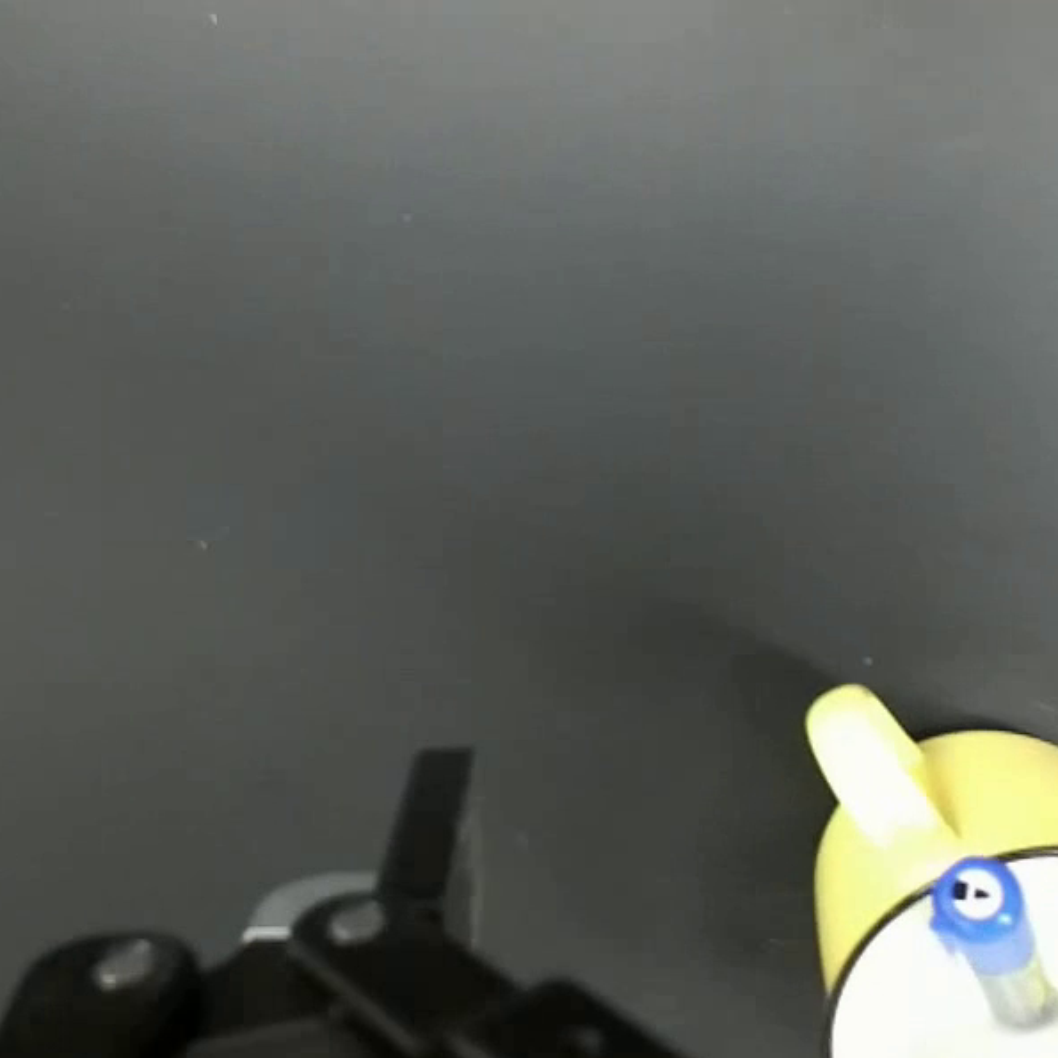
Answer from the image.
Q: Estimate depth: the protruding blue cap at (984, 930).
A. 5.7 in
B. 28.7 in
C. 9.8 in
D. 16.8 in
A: C.
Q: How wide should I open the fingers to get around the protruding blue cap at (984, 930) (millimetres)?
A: 17 mm.
